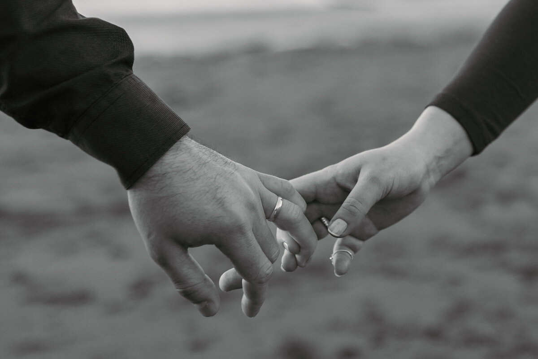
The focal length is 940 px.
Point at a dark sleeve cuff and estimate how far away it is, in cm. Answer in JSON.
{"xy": [128, 129], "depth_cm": 79.4}
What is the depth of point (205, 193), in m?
0.792
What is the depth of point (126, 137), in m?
0.793
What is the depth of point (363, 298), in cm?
106.2
